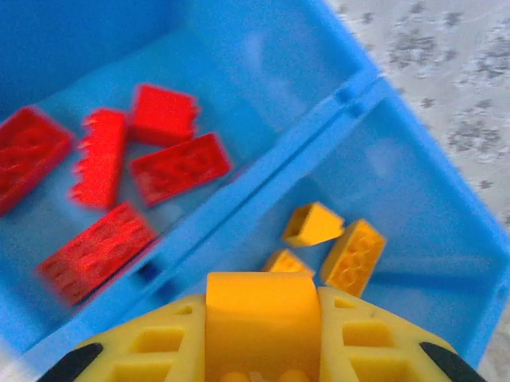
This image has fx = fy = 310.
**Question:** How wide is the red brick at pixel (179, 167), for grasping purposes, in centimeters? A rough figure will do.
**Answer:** 3

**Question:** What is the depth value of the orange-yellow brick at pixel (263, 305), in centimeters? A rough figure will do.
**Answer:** 7

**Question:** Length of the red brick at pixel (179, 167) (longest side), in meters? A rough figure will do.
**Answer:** 0.06

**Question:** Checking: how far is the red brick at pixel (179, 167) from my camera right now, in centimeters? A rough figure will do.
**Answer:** 22

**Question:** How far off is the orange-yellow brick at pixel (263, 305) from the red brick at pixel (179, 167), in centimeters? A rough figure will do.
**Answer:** 16

